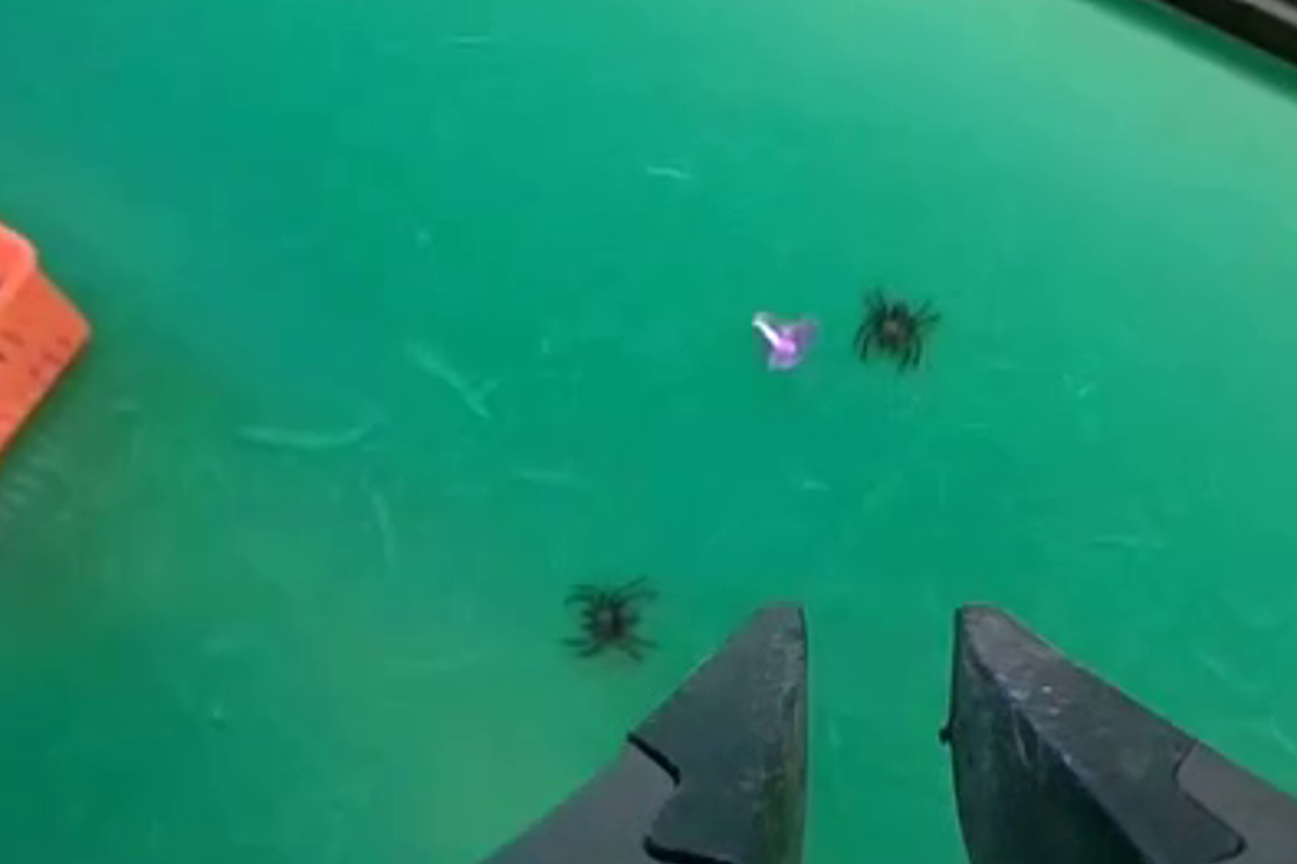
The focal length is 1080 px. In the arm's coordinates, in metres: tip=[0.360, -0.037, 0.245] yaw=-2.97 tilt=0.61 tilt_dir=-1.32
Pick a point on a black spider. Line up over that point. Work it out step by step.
Black spider: at (612, 606)
Going straight down, the gripper lands at: (876, 730)
Gap right in the picture ≈ -0.089 m
Gap up in the picture ≈ 0.041 m
Picture right, in the arm's axes = (cos(yaw), sin(yaw)) = (cos(-2.97), sin(-2.97)) = (-0.985, -0.171)
Picture up, in the arm's axes = (-sin(yaw), cos(yaw)) = (0.171, -0.985)
Move = gap right × picture right + gap up × picture up = -0.089 × (-0.985, -0.171) + 0.041 × (0.171, -0.985) = (0.095, -0.025) m
New position = tip + move = (0.360, -0.037) + (0.095, -0.025) = (0.455, -0.062) m
Length of the move = √(0.095² + (-0.025)²) = 0.098 m
Lined up before moving (within 0.02 m)? 0.098 ≥ 0.02, so no
